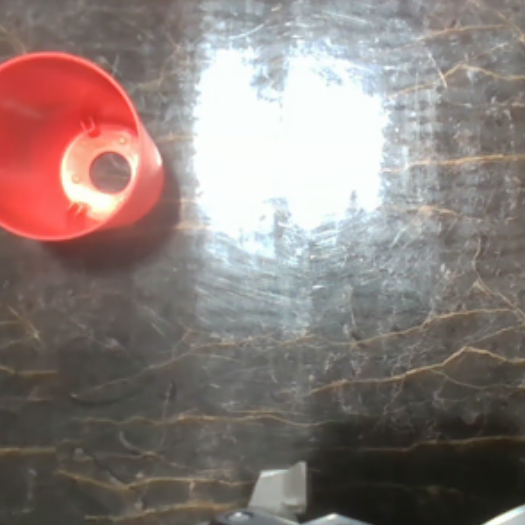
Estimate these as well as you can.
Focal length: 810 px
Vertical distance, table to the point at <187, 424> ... 0.0 inches
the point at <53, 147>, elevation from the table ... 0.6 inches
